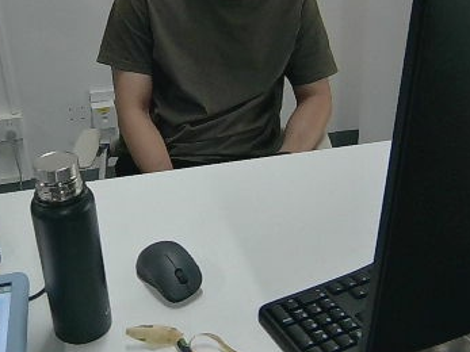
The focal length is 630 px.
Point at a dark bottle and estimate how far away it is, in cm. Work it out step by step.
Position in the image: (64, 206)
Edge pixels: (39, 251), (98, 243)
Apparent span = √((98 − 39)² + (251 − 243)²) = 60 px
True span ≈ 6.5 cm
Depth = focal length × true span / apparent span = 630 × 6.5 / 60 = 68.2 cm
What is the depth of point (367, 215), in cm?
90.5
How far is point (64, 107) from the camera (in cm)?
232.2
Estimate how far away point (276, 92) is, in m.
1.438
